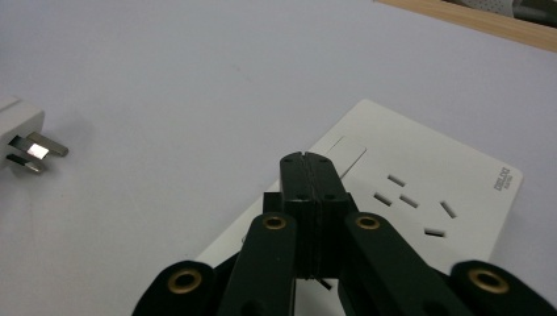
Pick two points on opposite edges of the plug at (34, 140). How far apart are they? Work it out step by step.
Actual size ≈ 3.7 cm
Edge pixels: (34, 107), (34, 171)
Size in the image = 171 - 107 = 64 px
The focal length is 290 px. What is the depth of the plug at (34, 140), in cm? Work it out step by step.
Depth = focal length * actual size / size in the image = 290 * 3.7 / 64 = 16.8 cm
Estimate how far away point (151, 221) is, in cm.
14.5
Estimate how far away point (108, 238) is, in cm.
14.0
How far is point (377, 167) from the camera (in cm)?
13.3
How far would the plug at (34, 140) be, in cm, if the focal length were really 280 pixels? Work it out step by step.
Depth = focal length * actual size / size in the image = 280 * 3.7 / 64 = 16.2 cm
